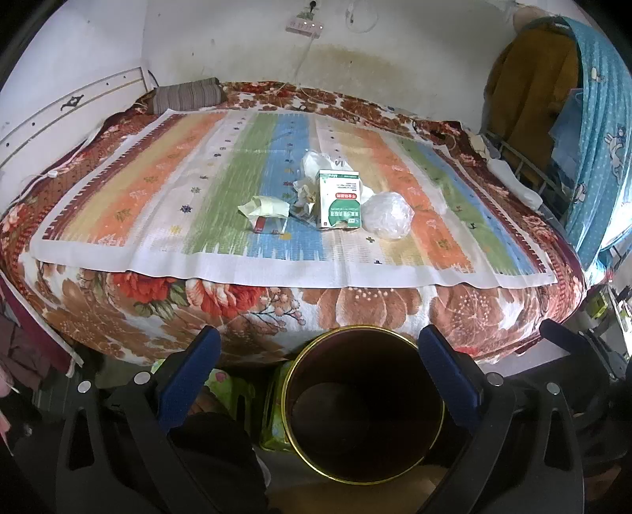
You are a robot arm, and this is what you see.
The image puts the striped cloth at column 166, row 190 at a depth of 416mm.
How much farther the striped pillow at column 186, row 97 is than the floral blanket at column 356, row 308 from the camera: 480mm.
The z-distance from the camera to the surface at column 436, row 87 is 1020mm.
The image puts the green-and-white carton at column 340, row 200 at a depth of 394mm.
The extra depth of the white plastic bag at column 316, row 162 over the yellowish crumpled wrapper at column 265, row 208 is 73mm.
